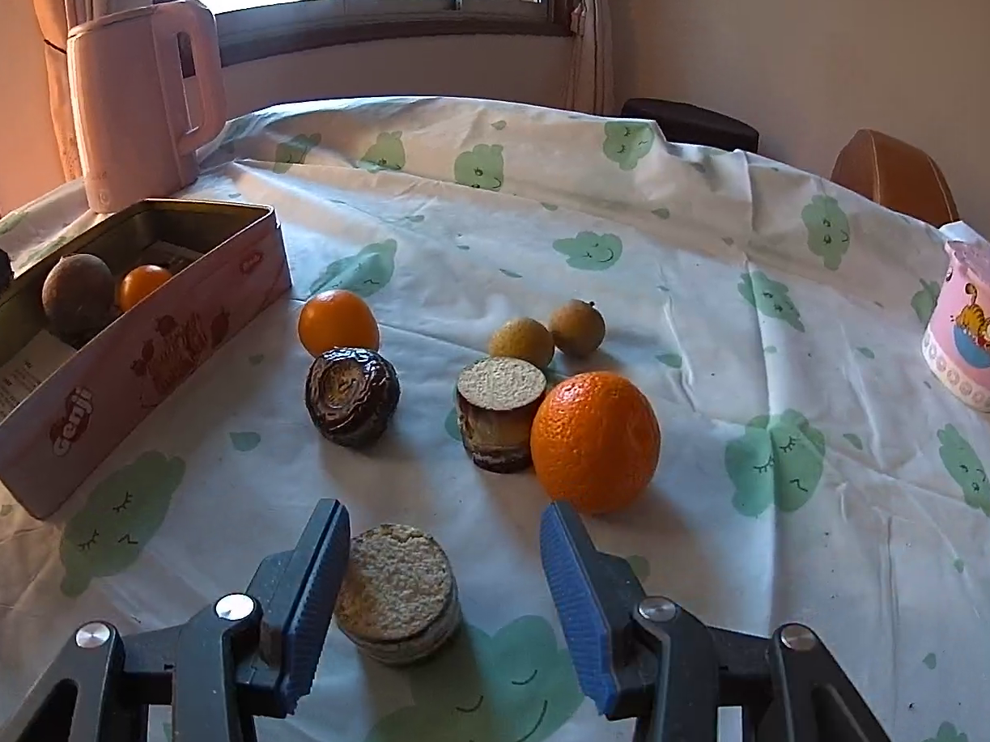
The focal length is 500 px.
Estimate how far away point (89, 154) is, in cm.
38.5
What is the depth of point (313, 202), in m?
0.355
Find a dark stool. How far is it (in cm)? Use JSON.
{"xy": [685, 122], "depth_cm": 155.1}
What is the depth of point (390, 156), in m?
0.409
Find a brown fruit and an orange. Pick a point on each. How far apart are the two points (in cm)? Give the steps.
Brown fruit: pixel (577, 324), depth ~ 21.2 cm
Orange: pixel (595, 433), depth ~ 14.2 cm
Difference across the image ~ 4.3 cm
Depth difference = 21.2 - 14.2 = 7.0 cm
Straight-line distance = sqrt(difference across the image**2 + depth difference**2) = sqrt(4.3**2 + 7.0**2) = 8.2 cm
